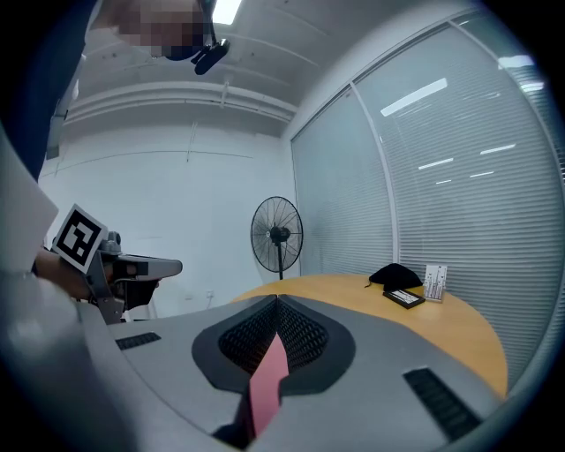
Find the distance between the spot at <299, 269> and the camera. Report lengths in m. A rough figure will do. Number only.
1.6

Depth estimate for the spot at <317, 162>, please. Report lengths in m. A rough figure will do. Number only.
1.2

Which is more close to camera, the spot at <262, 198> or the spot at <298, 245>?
spot at <298, 245>

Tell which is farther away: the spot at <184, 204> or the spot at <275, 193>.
spot at <275, 193>

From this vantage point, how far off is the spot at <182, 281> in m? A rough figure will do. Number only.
1.2

